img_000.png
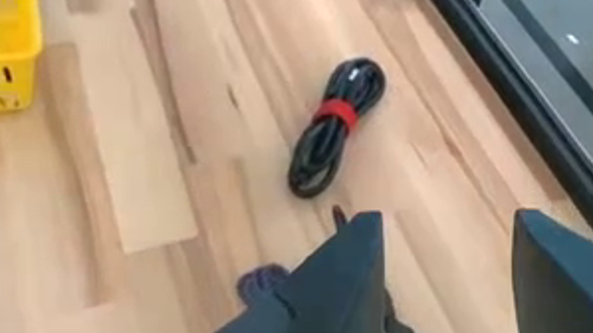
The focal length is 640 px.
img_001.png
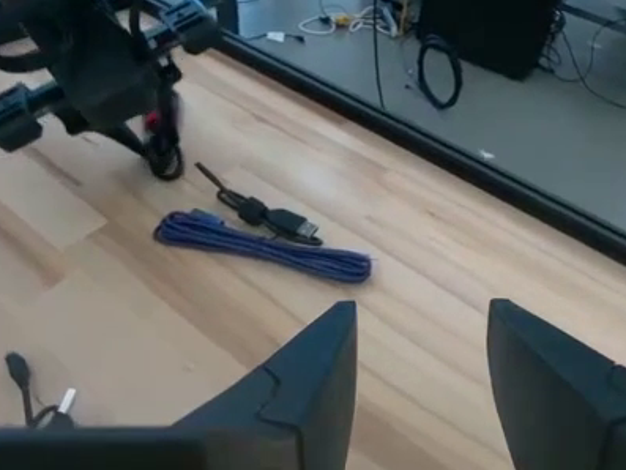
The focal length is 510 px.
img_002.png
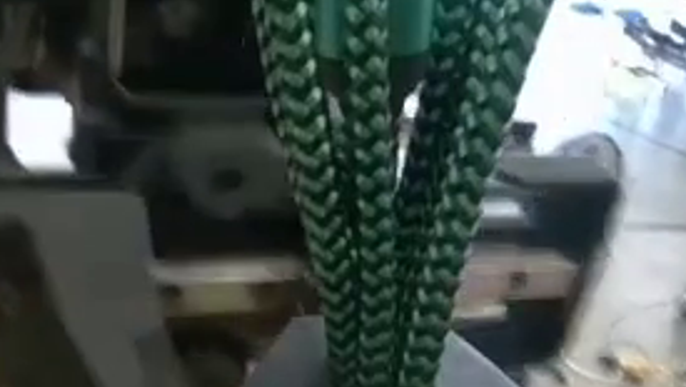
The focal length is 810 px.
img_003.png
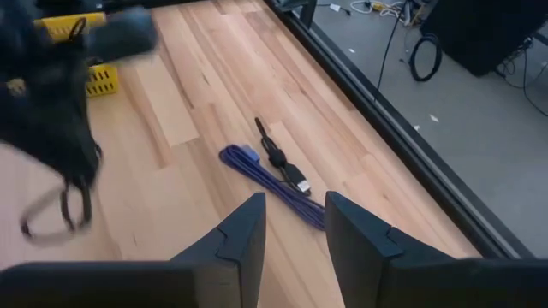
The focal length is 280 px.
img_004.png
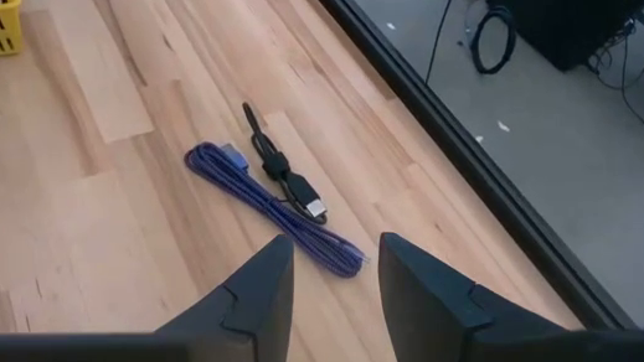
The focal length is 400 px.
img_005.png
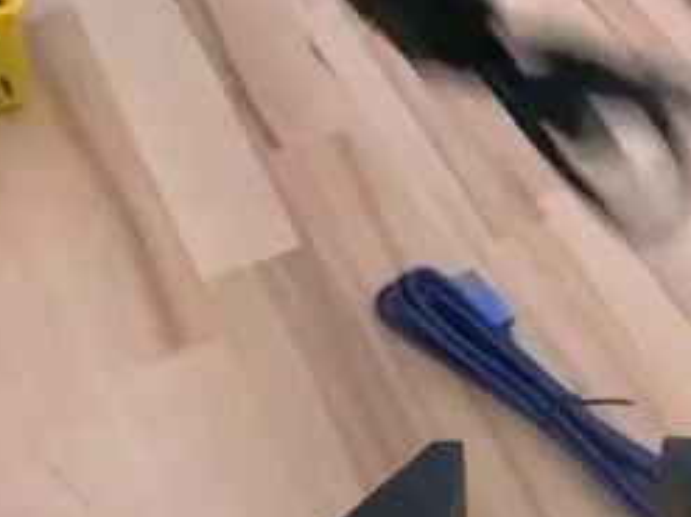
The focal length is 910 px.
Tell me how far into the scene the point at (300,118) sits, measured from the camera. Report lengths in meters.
Around 0.411m
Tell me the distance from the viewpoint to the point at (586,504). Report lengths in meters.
Around 0.299m
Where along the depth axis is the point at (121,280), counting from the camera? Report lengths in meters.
Around 0.363m
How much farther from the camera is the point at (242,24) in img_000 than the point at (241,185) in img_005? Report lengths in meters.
0.119m
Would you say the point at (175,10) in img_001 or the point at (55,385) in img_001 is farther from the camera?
The point at (175,10) in img_001
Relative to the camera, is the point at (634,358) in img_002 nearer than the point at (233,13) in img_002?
No
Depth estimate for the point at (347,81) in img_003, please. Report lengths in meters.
Around 0.464m
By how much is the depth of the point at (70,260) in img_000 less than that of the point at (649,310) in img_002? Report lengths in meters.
2.772m
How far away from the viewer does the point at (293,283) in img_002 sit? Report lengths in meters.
Around 0.173m
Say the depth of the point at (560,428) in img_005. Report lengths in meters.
Around 0.311m
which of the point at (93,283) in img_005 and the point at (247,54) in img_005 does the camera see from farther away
The point at (247,54) in img_005
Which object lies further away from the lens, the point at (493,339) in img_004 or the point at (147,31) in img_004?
The point at (147,31) in img_004
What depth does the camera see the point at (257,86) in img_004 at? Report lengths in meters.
Around 0.400m
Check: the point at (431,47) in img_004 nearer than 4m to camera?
Yes
